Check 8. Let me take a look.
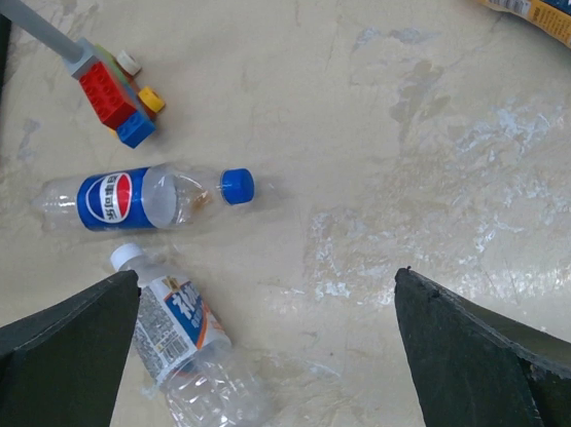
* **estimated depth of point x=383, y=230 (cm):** 36.8
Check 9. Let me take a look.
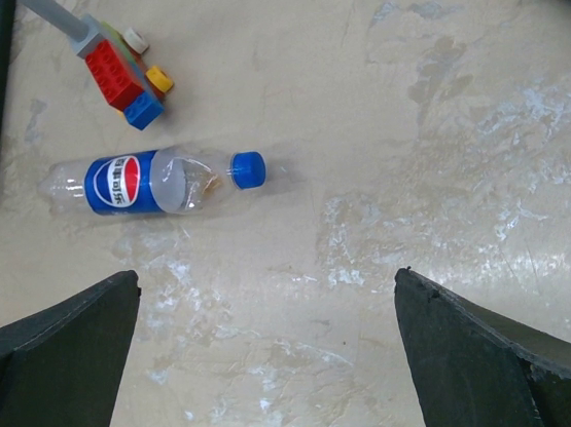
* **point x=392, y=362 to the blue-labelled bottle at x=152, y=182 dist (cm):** 24.3
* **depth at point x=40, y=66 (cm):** 55.5
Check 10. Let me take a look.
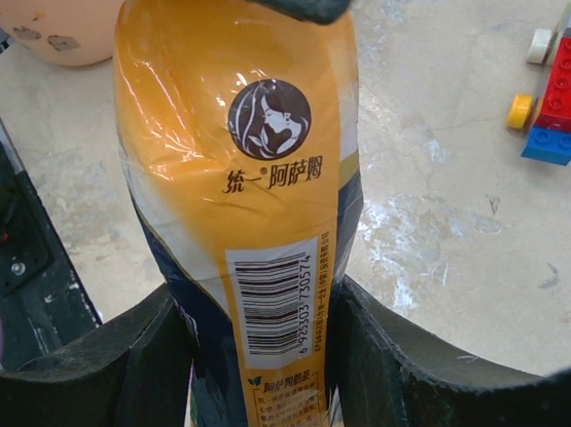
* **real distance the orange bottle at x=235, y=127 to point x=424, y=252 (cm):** 32.2
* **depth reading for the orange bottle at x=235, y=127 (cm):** 7.7
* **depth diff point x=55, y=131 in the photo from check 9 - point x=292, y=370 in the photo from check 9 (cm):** 16.0
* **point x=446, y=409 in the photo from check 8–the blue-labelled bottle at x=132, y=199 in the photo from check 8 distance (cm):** 34.2
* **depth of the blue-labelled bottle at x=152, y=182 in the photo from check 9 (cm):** 38.1
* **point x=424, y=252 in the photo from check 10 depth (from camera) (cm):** 37.1
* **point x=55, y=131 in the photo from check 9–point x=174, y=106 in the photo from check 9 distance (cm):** 17.4
